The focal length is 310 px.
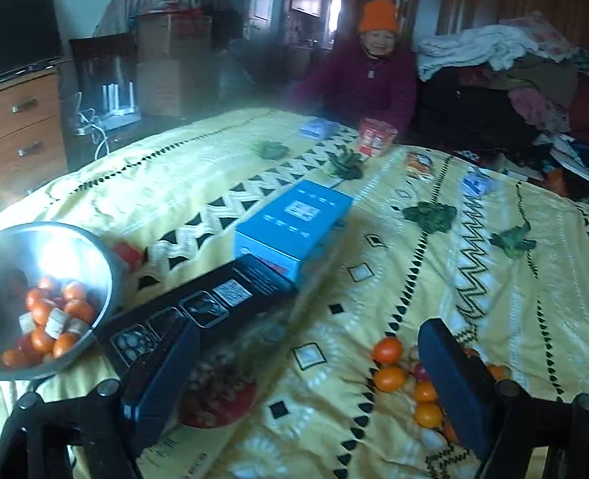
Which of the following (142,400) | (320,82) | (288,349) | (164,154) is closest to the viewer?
(142,400)

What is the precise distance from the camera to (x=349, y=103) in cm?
142.5

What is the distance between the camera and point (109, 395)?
65 mm

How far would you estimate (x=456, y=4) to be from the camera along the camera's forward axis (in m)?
1.343

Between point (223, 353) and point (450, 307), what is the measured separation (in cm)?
38.5

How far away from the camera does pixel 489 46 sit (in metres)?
1.088

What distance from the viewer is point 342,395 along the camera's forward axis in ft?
1.081

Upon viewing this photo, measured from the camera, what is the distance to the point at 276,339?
33.3 cm

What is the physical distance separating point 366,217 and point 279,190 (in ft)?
0.681

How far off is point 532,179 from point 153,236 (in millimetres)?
1529

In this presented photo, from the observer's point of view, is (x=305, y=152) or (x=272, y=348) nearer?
(x=272, y=348)

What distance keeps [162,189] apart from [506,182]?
1221 millimetres

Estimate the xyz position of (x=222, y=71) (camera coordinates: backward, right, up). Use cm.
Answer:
(-181.3, -48.2, 110.8)

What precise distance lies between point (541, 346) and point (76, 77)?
6.776 ft

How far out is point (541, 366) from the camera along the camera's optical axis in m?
0.375

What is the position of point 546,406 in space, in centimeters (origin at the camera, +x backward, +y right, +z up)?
(-5.5, 6.9, -4.6)

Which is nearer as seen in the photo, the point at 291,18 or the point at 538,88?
the point at 538,88

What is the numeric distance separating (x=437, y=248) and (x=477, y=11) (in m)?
1.794

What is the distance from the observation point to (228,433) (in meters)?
0.254

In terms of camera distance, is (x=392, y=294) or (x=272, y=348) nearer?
(x=272, y=348)

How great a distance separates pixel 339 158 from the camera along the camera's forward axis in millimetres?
833

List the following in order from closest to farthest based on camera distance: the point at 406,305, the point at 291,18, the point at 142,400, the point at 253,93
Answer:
the point at 142,400 < the point at 406,305 < the point at 253,93 < the point at 291,18

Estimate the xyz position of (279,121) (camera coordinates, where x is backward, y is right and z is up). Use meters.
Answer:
(-1.164, -0.059, 0.461)
